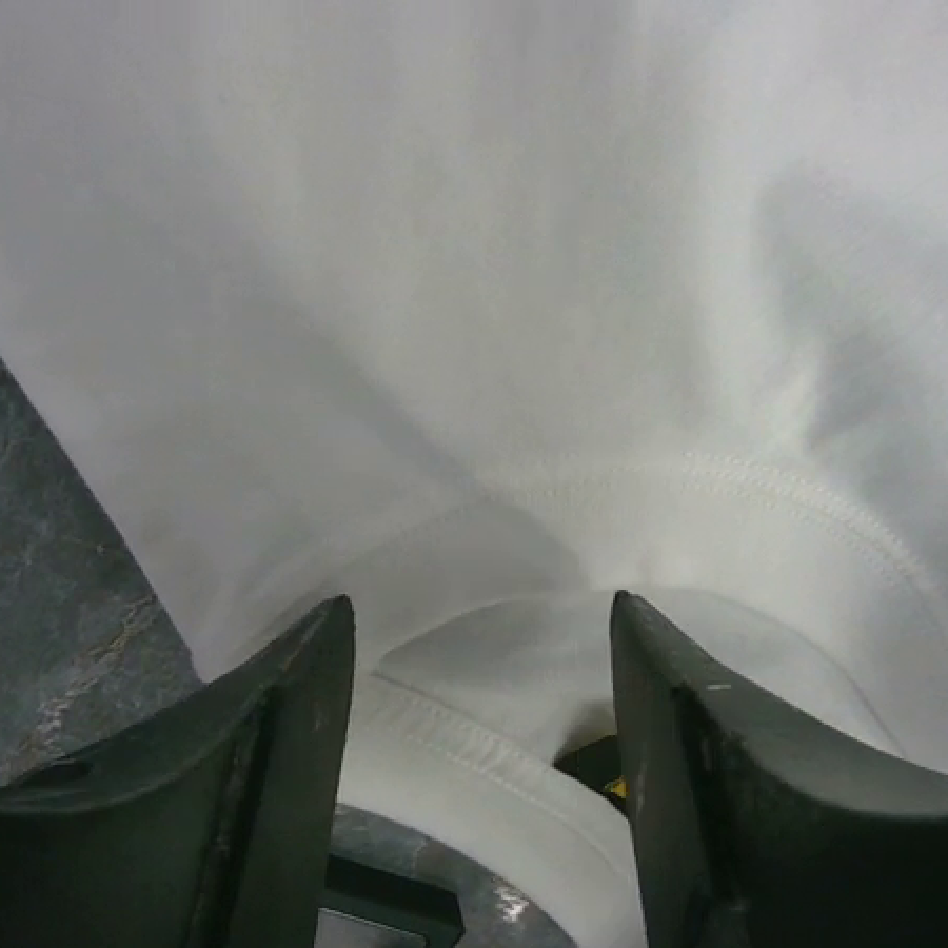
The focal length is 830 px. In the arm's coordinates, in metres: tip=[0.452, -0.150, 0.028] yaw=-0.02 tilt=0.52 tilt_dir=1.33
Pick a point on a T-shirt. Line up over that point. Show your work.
T-shirt: at (475, 317)
Going straight down, the gripper lands at: (473, 580)
Offset right in the picture ≈ 0.001 m
Offset up in the picture ≈ 0.051 m
Picture right, in the arm's axes = (cos(yaw), sin(yaw)) = (cos(-0.02), sin(-0.02)) = (1.000, -0.020)
Picture up, in the arm's axes = (-sin(yaw), cos(yaw)) = (0.020, 1.000)
Move = offset right · picture right + offset up · picture up = 0.001 · (1.000, -0.020) + 0.051 · (0.020, 1.000) = (0.002, 0.051) m
Goal = tip + move = (0.452, -0.150) + (0.002, 0.051) = (0.454, -0.099) m
Length of the move = √(0.002² + 0.051²) = 0.051 m
Already lined up (within 0.02 m)? 0.051 ≥ 0.02, so no
